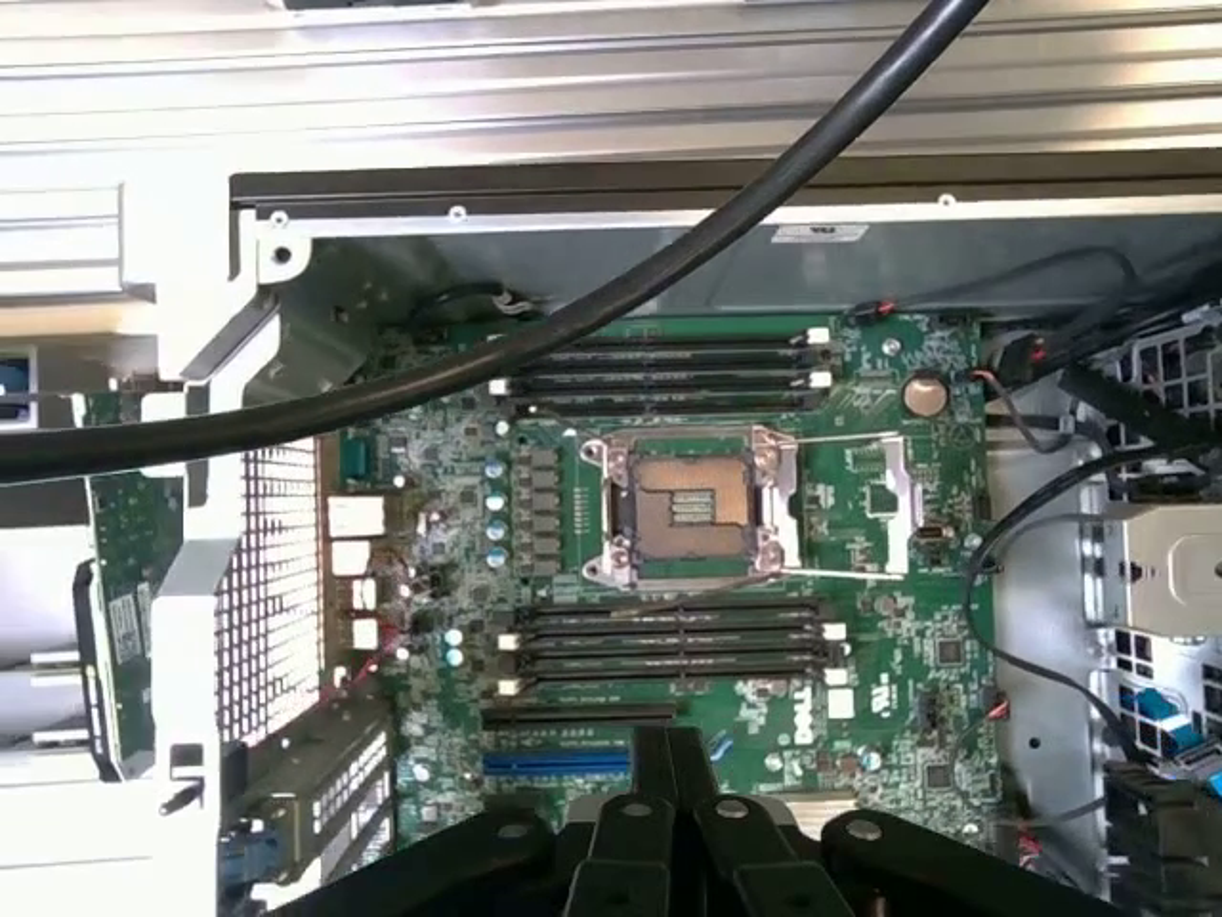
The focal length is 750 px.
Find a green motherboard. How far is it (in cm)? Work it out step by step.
Position in the image: (707, 524)
Opposite edges: (377, 580), (959, 580)
Apparent span = 959 - 377 = 582 px
Actual span ≈ 27.8 cm
Depth = focal length * actual span / apparent span = 750 * 27.8 / 582 = 35.8 cm
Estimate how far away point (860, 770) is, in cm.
35.3
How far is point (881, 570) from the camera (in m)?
0.357
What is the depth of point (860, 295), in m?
0.328
